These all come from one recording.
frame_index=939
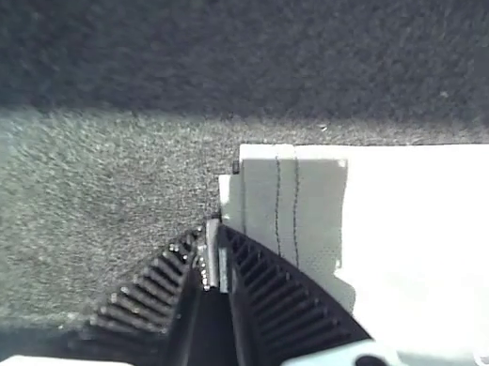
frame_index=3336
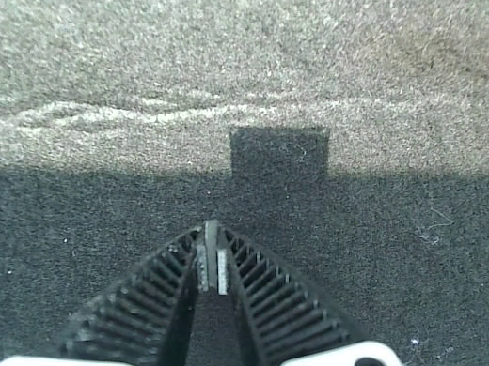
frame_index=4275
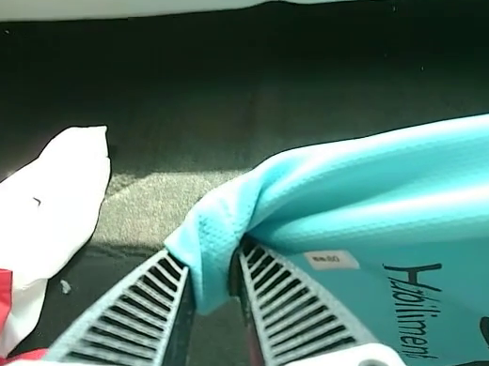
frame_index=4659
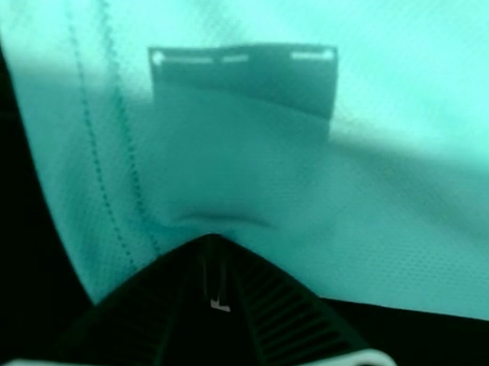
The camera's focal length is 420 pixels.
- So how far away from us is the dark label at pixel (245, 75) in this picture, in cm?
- 10.7 centimetres.
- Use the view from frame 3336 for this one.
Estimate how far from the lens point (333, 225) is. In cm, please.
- 17.8 centimetres.
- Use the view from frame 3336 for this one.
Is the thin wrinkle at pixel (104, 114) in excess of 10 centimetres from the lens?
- Yes.
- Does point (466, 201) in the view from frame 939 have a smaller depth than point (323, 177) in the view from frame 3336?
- Yes.
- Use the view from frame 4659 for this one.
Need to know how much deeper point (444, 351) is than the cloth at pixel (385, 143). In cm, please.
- 3.1 centimetres.
